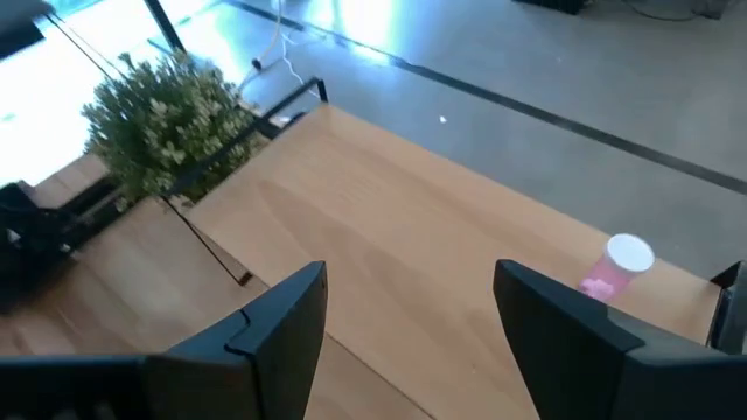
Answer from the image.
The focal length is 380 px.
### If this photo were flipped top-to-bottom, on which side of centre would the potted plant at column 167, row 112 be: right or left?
left

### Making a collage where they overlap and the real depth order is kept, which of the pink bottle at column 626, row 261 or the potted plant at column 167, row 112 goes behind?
the potted plant

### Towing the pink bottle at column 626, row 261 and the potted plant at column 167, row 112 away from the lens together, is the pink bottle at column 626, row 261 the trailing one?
yes

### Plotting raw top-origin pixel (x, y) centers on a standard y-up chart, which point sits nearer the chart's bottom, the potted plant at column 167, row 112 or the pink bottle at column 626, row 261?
the potted plant

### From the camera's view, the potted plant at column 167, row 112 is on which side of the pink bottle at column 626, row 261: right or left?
left

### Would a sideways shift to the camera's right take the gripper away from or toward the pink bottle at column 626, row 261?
toward

